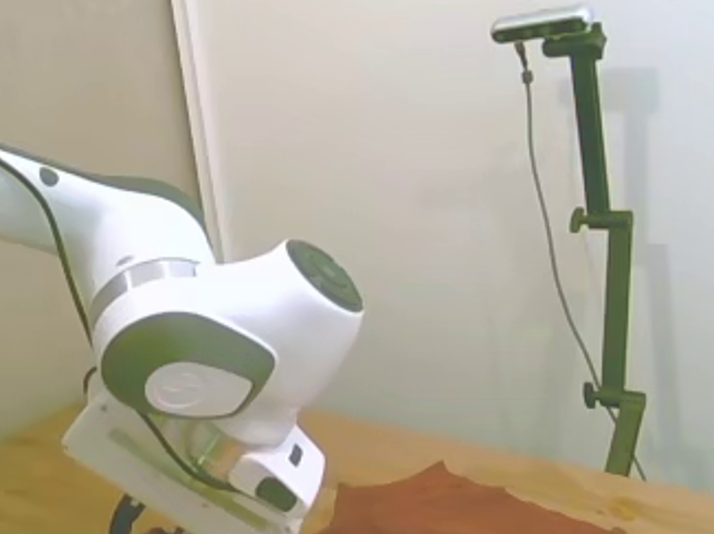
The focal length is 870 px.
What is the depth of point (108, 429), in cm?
66.3
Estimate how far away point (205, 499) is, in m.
0.667
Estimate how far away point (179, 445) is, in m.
0.627
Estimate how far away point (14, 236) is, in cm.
57.8
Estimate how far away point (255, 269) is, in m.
0.559
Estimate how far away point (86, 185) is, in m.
0.588
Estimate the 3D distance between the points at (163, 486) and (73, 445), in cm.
7.8
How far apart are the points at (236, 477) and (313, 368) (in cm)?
10.9
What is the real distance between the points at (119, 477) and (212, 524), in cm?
8.1
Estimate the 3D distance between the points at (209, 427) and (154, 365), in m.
0.104
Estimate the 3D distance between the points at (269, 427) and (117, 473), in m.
0.146
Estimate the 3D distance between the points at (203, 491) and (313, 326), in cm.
18.9
